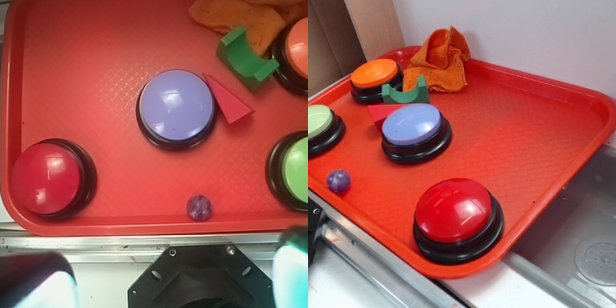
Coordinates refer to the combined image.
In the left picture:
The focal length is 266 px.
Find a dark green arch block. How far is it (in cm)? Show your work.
Location: (244, 58)
Endpoints: (224, 36), (267, 79)
Apparent span = √((267 − 224)² + (79 − 36)²) = 61 px
Actual span ≈ 6.3 cm
Distance = focal length × actual span ÷ apparent span = 266 × 6.3 ÷ 61 = 27.5 cm
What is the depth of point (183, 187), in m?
0.294
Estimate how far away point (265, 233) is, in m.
0.286
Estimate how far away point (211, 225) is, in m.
0.280
